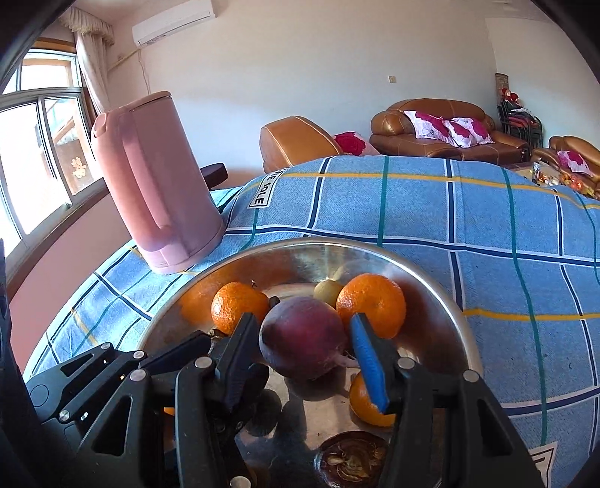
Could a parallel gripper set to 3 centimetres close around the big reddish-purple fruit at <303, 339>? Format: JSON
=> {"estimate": false}
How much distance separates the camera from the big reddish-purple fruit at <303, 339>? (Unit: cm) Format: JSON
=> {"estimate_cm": 11.4}
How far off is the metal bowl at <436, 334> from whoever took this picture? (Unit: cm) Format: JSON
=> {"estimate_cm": 12.0}
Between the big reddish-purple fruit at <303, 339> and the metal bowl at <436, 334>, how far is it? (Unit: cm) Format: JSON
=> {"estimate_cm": 8.3}
